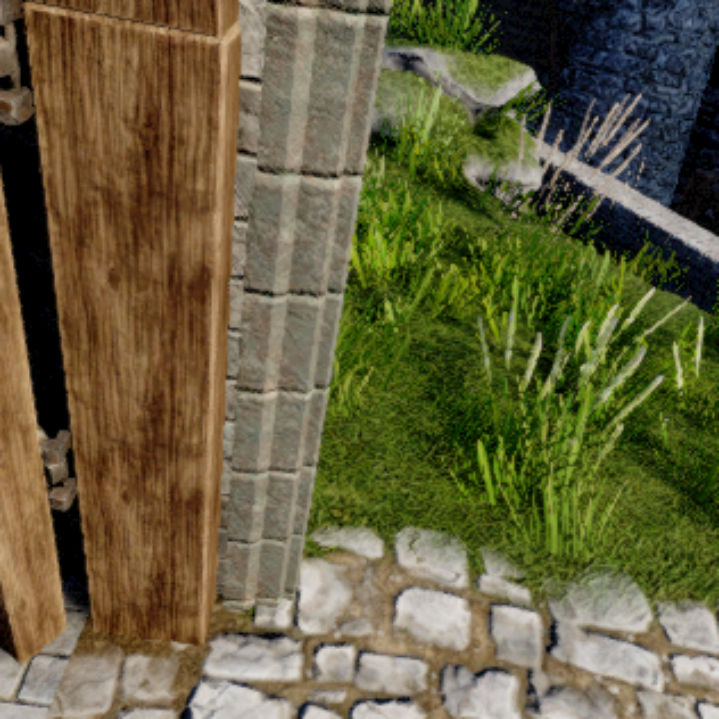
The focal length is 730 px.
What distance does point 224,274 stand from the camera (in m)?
1.93

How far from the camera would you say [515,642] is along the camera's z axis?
2.99 metres

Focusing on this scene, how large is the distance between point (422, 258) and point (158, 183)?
13.4 feet

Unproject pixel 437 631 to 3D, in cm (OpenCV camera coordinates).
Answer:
(33, 112, 297)

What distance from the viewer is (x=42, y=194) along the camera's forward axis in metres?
1.94

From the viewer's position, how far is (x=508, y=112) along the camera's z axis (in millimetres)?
8429

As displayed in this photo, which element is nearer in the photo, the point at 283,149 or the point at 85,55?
the point at 85,55

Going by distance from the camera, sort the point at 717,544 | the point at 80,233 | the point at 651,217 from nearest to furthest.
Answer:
the point at 80,233 < the point at 717,544 < the point at 651,217

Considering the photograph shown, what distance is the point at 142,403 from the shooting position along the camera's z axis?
2.10 m

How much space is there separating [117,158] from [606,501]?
10.0ft

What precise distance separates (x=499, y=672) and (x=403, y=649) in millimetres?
391

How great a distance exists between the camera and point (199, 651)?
2.76 meters

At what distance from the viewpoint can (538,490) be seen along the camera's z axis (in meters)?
3.76

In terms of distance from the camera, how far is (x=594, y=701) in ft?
9.27

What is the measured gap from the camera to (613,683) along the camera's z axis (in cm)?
291

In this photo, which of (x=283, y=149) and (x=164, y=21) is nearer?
(x=164, y=21)

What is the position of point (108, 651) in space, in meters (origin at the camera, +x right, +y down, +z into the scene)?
(-0.93, 1.09, 2.72)

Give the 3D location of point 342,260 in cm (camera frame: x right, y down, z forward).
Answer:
(-5, -28, 207)

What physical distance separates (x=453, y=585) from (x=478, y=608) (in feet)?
0.47

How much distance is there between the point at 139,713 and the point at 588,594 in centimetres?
194

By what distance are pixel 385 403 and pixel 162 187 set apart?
101 inches

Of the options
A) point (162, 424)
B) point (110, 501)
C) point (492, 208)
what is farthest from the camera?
point (492, 208)
